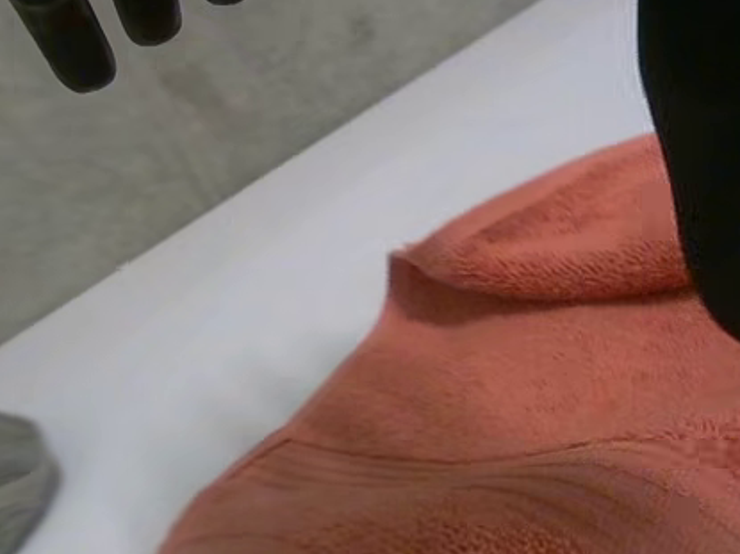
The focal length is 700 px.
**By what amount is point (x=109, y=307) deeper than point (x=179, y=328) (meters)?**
0.105

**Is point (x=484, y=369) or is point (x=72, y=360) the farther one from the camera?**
point (x=72, y=360)

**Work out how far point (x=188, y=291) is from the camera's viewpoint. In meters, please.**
0.457

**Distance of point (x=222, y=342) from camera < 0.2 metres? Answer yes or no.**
no

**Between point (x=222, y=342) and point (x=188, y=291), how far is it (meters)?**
0.107

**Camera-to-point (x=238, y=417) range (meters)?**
0.290

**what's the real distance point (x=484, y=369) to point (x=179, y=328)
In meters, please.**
0.224

